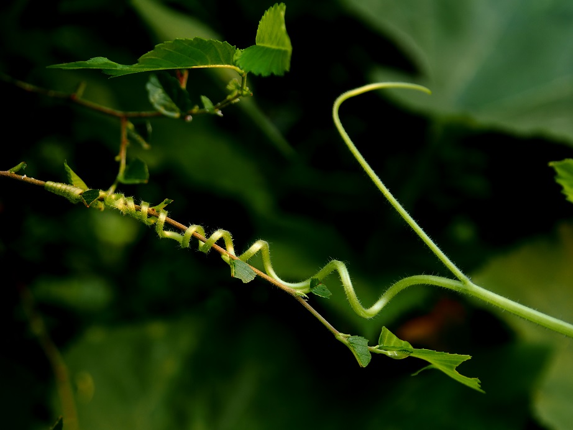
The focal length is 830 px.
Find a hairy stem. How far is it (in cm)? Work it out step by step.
Position in the image: (377, 179)
Edge pixels: (353, 89), (461, 279)
Apparent span = sqrt((461 - 353)^2 + (279 - 89)^2) = 219 px
Physical span: about 4.8 cm
Distance = focal length * physical span / apparent span = 830 * 4.8 / 219 = 18.2 cm
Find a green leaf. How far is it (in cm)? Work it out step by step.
Position in the image: (167, 58)
Edge pixels: (50, 67), (236, 50)
Apparent span = sqrt((236 - 50)^2 + (67 - 50)^2) = 187 px
Physical span: about 3.9 cm
Distance = focal length * physical span / apparent span = 830 * 3.9 / 187 = 17.3 cm
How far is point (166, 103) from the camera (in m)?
0.201
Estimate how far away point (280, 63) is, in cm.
16.3
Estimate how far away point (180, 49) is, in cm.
17.0
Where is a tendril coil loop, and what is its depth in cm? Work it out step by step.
Position in the image: (250, 253)
Edge pixels: (48, 188), (458, 288)
Apparent span = sqrt((458 - 48)^2 + (288 - 188)^2) = 422 px
Physical span: about 9.2 cm
Distance = focal length * physical span / apparent span = 830 * 9.2 / 422 = 18.1 cm
